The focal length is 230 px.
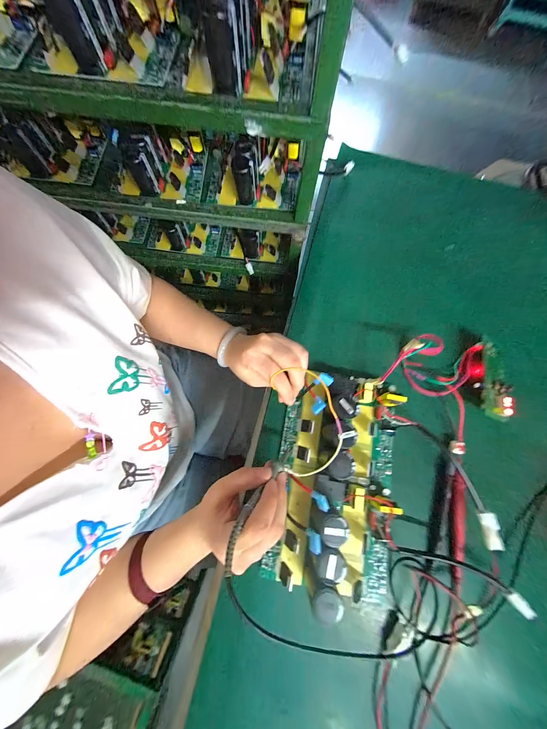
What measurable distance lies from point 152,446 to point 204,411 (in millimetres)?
164

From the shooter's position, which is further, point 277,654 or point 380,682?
point 277,654

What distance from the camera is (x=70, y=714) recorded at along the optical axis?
407 mm

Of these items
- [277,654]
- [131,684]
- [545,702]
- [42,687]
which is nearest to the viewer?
[42,687]

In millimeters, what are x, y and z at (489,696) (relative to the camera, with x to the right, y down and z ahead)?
(228, 350, 243)

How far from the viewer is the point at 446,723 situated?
228 mm

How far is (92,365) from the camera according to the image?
21.9 cm

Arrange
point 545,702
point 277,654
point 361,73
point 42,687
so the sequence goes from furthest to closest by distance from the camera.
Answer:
point 361,73 > point 277,654 > point 545,702 > point 42,687

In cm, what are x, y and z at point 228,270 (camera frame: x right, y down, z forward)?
(-8.9, -18.7, 45.7)

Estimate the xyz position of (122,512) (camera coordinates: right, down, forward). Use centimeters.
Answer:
(-16.3, 16.0, 24.9)

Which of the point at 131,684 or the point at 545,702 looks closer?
the point at 545,702

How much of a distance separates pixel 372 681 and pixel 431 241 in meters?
0.570

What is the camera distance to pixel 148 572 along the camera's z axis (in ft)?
0.835

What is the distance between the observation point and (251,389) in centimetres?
45.0

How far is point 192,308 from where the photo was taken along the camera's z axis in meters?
0.352

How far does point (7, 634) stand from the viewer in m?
0.168

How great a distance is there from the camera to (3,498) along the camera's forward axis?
0.171m

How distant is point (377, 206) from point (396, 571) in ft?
1.694

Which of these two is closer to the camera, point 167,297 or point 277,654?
point 167,297

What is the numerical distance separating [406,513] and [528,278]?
406mm

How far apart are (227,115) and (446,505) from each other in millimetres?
486

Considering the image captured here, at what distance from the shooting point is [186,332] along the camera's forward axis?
352mm

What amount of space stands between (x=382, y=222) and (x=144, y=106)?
34.6 cm
